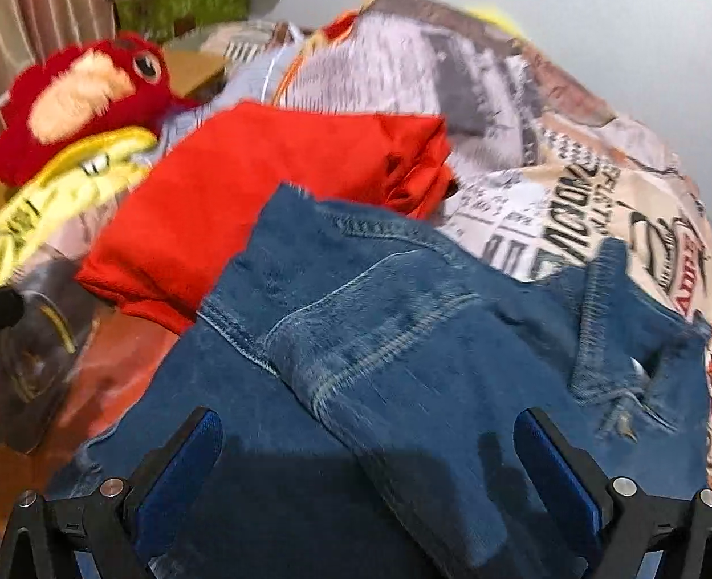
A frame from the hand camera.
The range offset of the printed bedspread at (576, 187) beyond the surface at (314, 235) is 13.2 cm.
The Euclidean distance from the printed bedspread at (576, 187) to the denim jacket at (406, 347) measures 32.0 cm.
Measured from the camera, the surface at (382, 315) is 16.1 cm away.
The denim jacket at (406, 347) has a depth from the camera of 15.1 cm.
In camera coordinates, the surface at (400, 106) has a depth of 33.2 cm.
